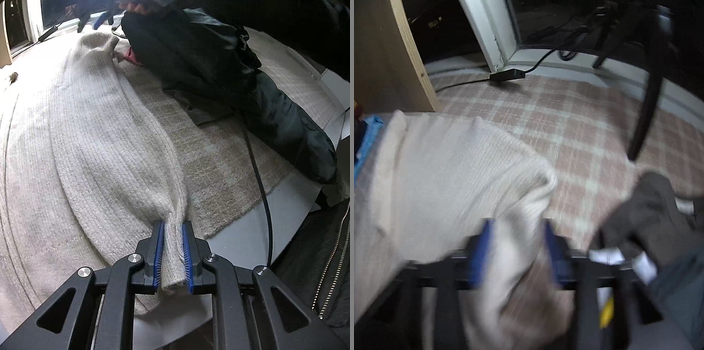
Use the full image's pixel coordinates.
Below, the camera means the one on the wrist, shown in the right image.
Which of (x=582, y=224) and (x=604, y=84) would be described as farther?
(x=604, y=84)

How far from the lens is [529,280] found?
116 millimetres

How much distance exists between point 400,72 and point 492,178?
0.252 m

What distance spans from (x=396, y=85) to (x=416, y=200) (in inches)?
9.16

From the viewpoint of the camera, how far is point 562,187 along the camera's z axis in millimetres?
143

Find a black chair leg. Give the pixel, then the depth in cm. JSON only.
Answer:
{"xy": [648, 107], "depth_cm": 9.6}

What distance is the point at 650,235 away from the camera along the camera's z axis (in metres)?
0.094

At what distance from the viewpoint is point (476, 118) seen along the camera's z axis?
0.644 feet

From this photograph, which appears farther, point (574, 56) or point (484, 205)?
point (574, 56)

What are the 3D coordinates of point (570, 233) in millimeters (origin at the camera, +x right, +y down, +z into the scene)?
(34, 47, 126)

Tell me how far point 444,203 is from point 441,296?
0.125 m

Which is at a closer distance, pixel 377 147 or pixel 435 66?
pixel 377 147

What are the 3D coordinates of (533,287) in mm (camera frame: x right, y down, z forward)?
(5, 91, 113)

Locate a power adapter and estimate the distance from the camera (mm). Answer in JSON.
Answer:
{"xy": [507, 73], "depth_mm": 201}

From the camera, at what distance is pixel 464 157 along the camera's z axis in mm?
174

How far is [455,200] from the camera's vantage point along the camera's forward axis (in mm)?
155

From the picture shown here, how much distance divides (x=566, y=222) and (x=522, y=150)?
8.0 centimetres

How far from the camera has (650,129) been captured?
5.88 inches

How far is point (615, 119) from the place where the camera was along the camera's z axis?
162mm

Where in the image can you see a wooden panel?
[376,53]
